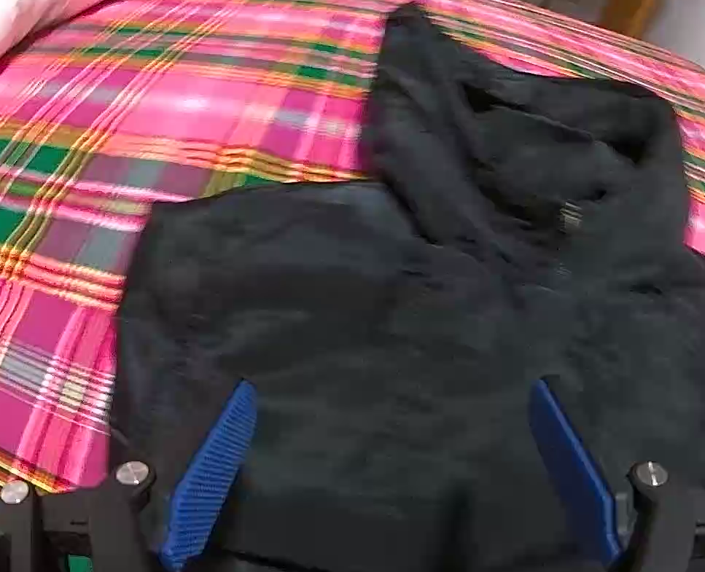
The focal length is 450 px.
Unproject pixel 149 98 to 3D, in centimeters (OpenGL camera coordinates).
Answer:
(-19.8, 17.5, -37.2)

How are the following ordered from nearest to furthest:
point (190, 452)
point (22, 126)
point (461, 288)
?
point (190, 452)
point (461, 288)
point (22, 126)

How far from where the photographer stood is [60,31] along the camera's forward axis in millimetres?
455

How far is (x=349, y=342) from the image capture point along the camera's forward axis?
0.602 feet

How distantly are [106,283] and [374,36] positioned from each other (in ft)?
1.574

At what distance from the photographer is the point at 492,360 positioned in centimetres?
19.4

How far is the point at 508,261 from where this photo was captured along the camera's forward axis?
0.860 ft

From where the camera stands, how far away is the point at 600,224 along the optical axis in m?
0.276

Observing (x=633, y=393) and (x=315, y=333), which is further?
(x=633, y=393)

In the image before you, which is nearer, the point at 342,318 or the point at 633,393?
the point at 342,318

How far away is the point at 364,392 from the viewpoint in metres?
0.176

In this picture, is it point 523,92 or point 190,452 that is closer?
point 190,452

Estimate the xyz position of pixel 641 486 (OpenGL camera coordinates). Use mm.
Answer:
(54, -40, -66)

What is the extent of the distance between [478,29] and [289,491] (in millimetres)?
751

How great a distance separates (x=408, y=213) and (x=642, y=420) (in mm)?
191

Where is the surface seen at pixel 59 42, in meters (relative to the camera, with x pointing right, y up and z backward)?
(-0.398, 0.310, -0.434)

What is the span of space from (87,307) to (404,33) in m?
0.321

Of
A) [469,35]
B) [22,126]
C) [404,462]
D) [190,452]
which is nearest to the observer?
[190,452]

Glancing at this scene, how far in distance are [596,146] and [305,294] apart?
27.4 centimetres

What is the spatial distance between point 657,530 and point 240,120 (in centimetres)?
39.4

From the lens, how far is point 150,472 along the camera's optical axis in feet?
0.242

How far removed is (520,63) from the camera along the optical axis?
58.3 cm

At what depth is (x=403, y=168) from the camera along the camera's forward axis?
0.904ft
